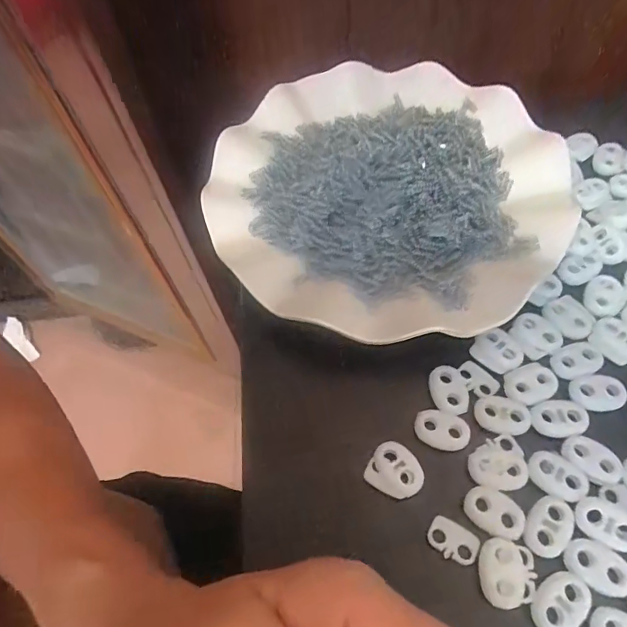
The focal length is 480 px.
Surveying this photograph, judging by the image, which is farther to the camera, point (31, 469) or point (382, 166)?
point (382, 166)

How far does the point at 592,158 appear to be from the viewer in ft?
0.902

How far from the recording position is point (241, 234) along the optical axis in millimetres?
244

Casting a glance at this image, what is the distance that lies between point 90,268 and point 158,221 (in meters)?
0.295

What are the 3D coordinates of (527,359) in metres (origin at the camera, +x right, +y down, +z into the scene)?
(0.095, 0.020, 0.214)

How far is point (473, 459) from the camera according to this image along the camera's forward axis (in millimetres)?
191

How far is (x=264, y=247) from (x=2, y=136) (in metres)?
0.533

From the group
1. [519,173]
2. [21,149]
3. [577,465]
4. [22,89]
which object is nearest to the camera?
[577,465]

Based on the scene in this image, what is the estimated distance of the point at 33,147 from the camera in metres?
0.569

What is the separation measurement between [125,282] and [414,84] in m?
0.575

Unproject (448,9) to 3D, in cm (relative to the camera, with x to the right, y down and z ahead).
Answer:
(9.6, -21.6, 34.1)

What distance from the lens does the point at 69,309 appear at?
107.3cm

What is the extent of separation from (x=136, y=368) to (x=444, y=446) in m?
0.995

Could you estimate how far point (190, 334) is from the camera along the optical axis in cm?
79.4

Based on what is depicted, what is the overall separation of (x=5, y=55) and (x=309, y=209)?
0.406 meters

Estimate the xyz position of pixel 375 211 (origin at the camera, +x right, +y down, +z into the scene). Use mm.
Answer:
(32, -52, 247)

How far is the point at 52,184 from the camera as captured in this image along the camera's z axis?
61.5 cm

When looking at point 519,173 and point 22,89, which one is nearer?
point 519,173

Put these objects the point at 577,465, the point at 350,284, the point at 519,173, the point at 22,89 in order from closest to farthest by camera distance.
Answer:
the point at 577,465, the point at 350,284, the point at 519,173, the point at 22,89

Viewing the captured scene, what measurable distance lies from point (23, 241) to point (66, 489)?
74.6cm

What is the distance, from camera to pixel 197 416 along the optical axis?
1.080 m

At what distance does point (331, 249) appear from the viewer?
0.786 ft

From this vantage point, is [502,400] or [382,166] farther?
[382,166]
